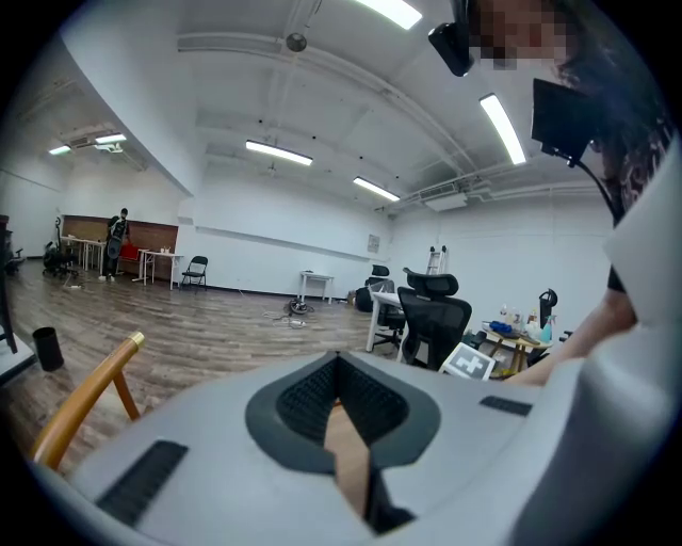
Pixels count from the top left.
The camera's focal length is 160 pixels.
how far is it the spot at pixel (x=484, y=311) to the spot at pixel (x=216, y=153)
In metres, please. 6.722 metres
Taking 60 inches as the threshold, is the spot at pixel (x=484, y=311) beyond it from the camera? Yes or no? Yes
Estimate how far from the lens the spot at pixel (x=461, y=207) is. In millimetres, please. 3250 millimetres
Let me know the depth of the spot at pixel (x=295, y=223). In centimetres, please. 400.8 centimetres
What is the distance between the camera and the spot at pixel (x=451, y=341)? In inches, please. 32.5 inches
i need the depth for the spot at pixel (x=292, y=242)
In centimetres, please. 407.5 centimetres
